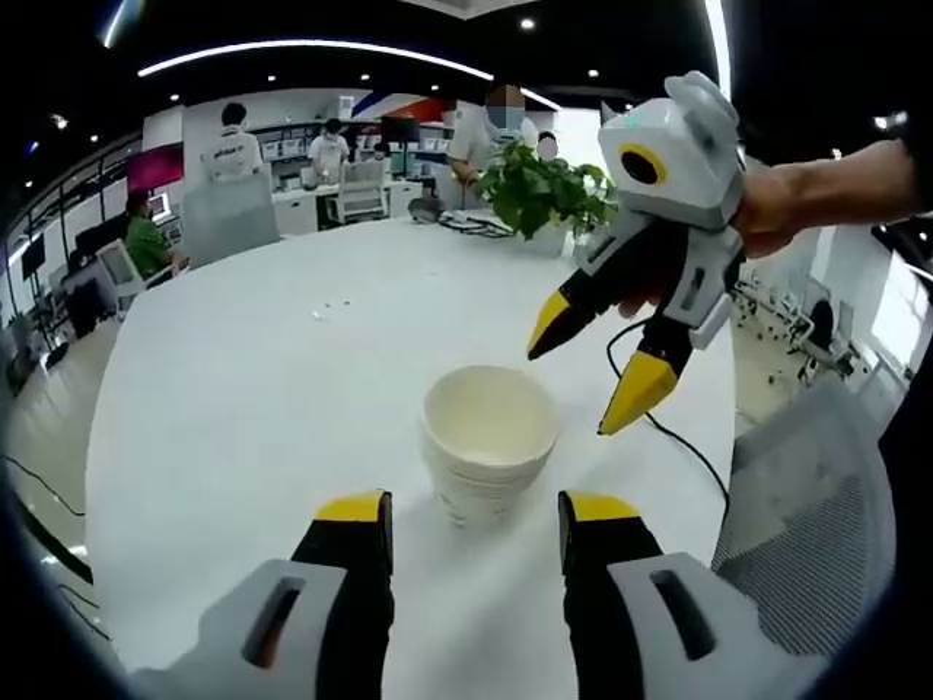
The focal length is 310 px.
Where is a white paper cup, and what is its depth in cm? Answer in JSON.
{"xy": [490, 416], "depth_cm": 17.9}
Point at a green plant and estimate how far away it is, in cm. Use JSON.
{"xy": [529, 190], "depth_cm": 66.8}
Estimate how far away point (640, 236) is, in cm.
17.2
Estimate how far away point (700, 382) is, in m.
0.390
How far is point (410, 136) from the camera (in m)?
3.441
